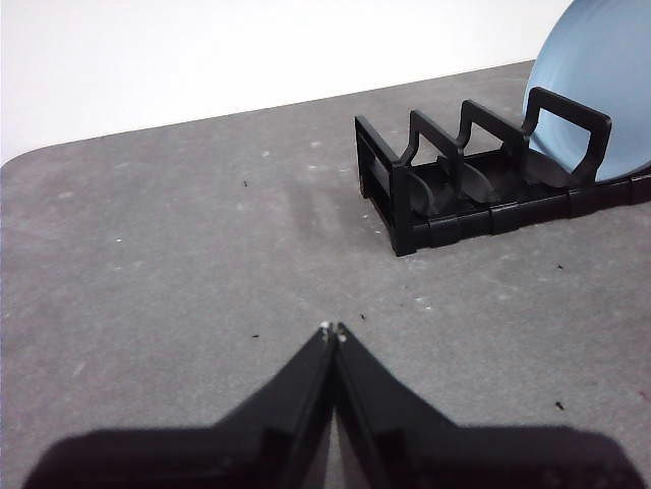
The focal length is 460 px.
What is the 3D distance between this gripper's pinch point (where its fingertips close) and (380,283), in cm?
21.1

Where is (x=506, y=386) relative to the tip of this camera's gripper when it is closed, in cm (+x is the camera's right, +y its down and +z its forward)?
(9.4, 5.0, 12.0)

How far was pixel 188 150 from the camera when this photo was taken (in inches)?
24.86

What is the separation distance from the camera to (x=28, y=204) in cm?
54.1

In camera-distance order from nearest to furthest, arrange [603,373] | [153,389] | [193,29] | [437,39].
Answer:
[603,373] → [153,389] → [193,29] → [437,39]

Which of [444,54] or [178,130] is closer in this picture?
[178,130]

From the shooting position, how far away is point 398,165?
0.327 m

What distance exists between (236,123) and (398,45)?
0.298 m

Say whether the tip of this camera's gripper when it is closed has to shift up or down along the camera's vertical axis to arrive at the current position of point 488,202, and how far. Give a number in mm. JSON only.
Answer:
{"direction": "up", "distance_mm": 62}

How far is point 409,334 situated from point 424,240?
10.1 cm

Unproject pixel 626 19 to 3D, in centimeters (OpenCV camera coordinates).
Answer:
(25.9, -19.9, 40.8)

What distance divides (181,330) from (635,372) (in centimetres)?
27.8

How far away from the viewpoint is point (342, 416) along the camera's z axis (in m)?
0.106

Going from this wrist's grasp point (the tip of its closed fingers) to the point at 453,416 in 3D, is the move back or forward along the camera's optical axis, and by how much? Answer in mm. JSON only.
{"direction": "forward", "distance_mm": 108}

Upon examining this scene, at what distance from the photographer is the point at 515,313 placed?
299 mm

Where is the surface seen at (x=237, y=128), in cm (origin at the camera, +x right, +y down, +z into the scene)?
(-14.3, -17.4, 69.0)

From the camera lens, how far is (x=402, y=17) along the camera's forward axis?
744mm

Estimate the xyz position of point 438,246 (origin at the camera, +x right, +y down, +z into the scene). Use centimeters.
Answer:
(8.5, 0.1, 37.3)

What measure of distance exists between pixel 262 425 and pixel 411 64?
0.798 m

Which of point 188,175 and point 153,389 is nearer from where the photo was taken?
point 153,389

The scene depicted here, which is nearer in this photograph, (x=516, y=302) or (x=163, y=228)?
(x=516, y=302)

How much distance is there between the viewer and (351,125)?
0.640m

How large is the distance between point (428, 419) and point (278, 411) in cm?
2.6

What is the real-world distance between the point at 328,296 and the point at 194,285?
0.359 ft

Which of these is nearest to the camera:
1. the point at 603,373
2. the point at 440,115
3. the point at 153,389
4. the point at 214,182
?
the point at 603,373

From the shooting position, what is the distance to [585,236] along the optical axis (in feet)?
1.184

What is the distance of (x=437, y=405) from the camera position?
9.71 inches
